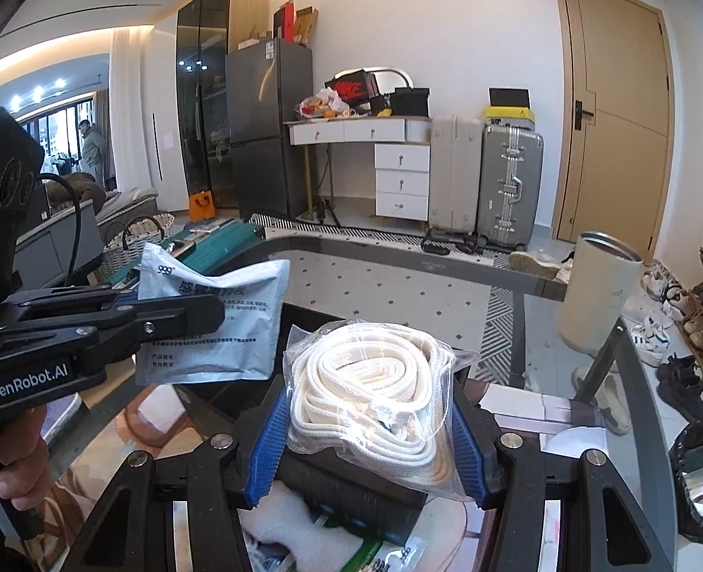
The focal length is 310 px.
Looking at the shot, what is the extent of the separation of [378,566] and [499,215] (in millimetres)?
1757

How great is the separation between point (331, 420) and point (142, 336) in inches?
3.31

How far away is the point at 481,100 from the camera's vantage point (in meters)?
1.671

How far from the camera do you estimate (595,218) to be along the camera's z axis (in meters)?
1.641

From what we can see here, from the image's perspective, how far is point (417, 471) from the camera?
0.282 feet

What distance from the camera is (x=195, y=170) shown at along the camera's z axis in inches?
99.52

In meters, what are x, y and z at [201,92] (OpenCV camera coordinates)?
(-1.352, -1.748, 2.079)

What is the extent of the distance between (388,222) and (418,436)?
6.777 ft

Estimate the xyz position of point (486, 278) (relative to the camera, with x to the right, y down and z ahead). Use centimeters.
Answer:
(21.6, -1.4, 45.4)

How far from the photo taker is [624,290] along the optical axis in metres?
0.221

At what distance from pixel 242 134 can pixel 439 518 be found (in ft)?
8.107

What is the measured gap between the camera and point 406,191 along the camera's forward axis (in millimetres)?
1792

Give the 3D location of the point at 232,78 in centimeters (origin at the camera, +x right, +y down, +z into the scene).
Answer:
(-92.9, -160.9, 181.2)

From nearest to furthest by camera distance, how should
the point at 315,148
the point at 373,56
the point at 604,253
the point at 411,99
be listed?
the point at 604,253 < the point at 411,99 < the point at 373,56 < the point at 315,148

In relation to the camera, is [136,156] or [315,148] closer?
[315,148]

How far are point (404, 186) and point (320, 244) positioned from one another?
4.436 feet

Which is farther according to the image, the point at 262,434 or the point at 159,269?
the point at 159,269

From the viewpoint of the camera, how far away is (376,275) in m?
0.470

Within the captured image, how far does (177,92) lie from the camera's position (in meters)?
2.157

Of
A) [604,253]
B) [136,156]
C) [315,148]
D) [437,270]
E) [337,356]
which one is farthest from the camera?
[136,156]

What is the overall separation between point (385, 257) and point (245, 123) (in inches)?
81.25

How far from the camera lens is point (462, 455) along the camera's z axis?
0.077 metres

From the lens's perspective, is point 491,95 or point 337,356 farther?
point 491,95
